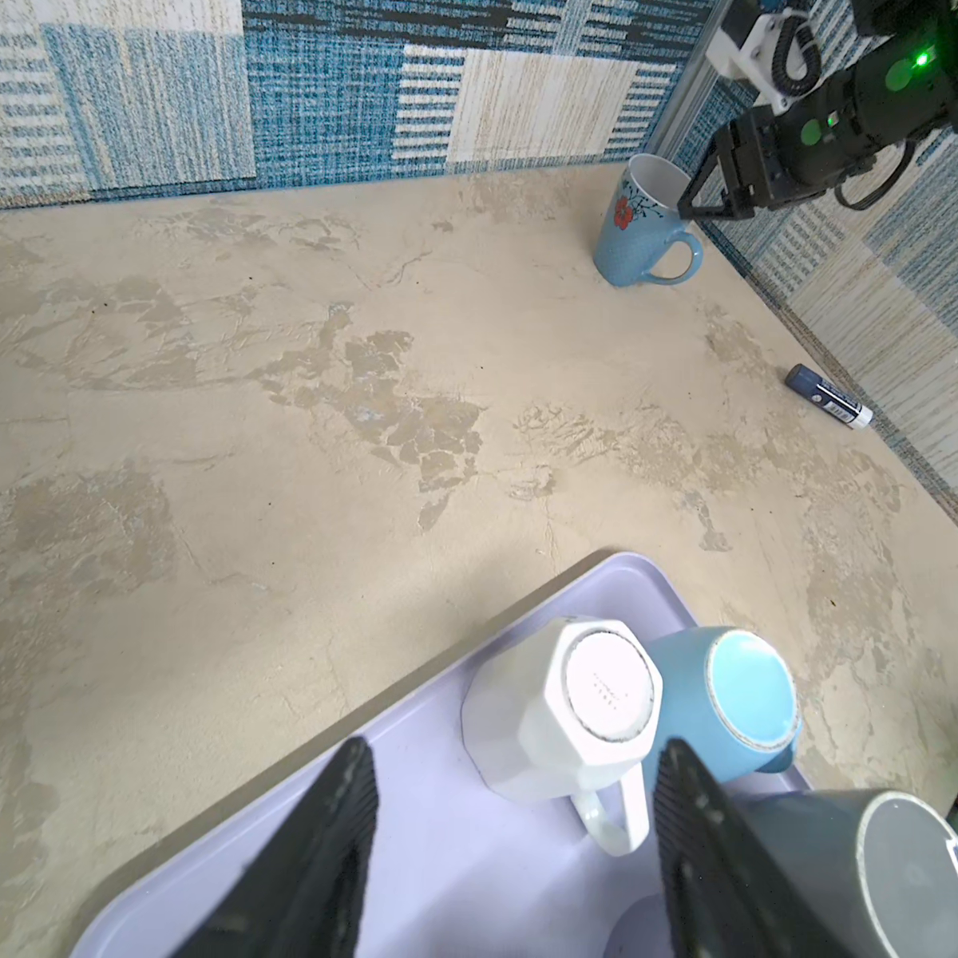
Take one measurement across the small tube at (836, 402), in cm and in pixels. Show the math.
Actual size ~ 10.4 cm
Edges: (789, 372), (869, 423)
Size in the image = sqrt((869 - 789)**2 + (423 - 372)**2) = 95 px
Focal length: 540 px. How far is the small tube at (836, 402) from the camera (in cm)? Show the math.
Depth = focal length * actual size / size in the image = 540 * 10.4 / 95 = 59.1 cm
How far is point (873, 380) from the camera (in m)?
0.669
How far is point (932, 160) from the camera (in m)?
0.560
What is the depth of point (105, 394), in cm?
35.1
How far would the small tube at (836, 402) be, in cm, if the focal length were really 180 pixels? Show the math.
Depth = focal length * actual size / size in the image = 180 * 10.4 / 95 = 19.7 cm
